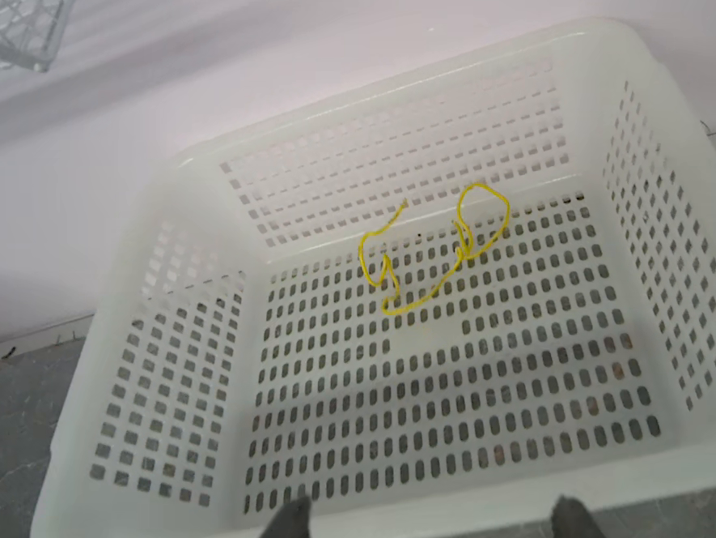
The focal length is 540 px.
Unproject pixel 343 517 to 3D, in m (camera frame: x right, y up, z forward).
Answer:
(-0.004, -0.091, 0.229)

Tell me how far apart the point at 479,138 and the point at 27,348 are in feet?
1.485

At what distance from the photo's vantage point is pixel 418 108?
0.368m

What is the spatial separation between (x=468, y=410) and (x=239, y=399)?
16.4 centimetres

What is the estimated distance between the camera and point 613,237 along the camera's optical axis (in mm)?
340

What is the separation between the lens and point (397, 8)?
327 millimetres

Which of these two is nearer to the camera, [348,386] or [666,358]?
[666,358]

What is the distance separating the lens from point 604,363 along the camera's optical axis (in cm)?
30.7

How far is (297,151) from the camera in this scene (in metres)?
0.402

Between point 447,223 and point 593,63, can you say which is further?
point 447,223

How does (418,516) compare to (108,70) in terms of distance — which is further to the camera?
(108,70)

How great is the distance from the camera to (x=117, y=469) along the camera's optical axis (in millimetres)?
321

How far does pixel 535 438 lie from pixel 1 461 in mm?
414

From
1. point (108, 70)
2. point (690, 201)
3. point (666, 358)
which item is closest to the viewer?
point (690, 201)

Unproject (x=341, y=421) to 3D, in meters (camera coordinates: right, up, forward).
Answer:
(-0.007, -0.090, 0.364)

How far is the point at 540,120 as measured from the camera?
360mm

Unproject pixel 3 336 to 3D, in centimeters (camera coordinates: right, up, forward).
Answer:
(-33.8, -5.8, 59.0)

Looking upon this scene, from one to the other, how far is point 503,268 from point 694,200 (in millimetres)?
148

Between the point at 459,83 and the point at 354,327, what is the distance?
17.5 cm

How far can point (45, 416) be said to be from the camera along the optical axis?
1.599 ft

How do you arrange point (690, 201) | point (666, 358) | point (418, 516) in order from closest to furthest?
point (418, 516)
point (690, 201)
point (666, 358)

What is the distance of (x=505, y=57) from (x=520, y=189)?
9.6cm

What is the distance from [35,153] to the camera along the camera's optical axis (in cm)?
42.3
